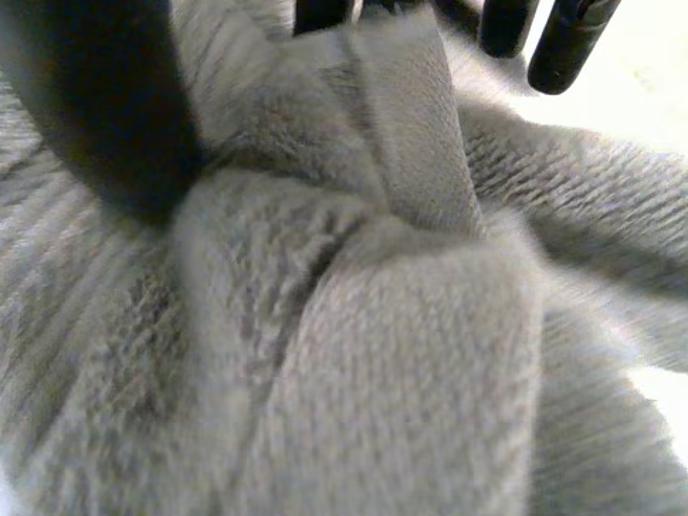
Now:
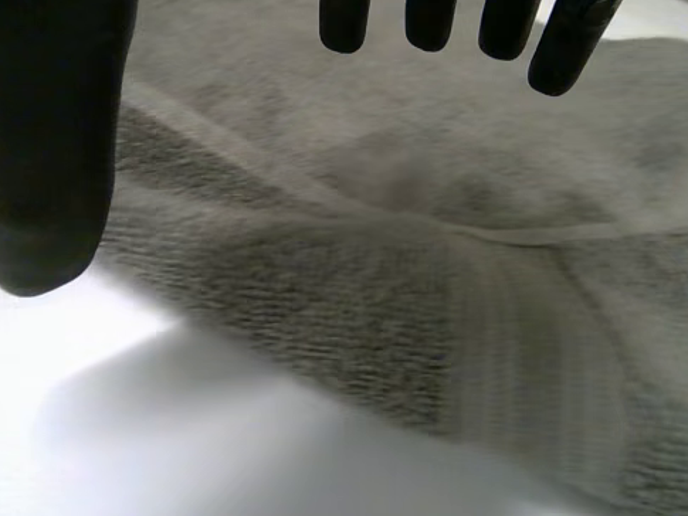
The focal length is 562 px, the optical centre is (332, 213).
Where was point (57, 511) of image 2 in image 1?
out of view
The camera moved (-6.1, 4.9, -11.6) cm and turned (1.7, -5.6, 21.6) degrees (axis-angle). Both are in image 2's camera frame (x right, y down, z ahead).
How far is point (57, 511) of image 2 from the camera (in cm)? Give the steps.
Same point in image 1: out of view, so can't triangulate
Depth ≈ 20.8 cm
